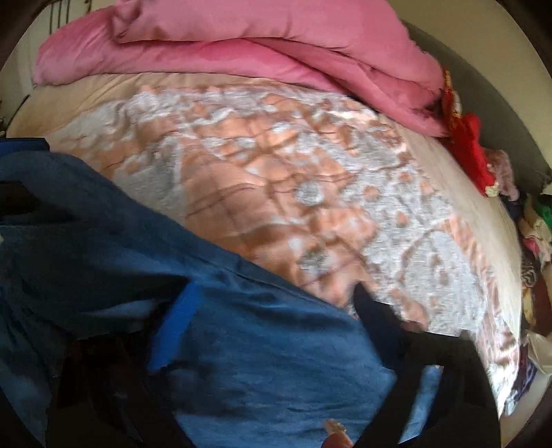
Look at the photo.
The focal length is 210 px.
Determine whether the point at (367, 307) is positioned farther from the camera than the point at (372, 93). True or false?
Answer:
False
Determine whether the point at (353, 173) is positioned farther from the camera than the point at (368, 253). True or false?
Answer:
True
Determine whether the point at (390, 170) is positioned farther from the camera than the point at (295, 160). True or false?
Answer:
True
Need depth of the point at (163, 87) from the camera. Answer in a sentence.
Answer:
The point at (163, 87) lies at roughly 214 millimetres from the camera.
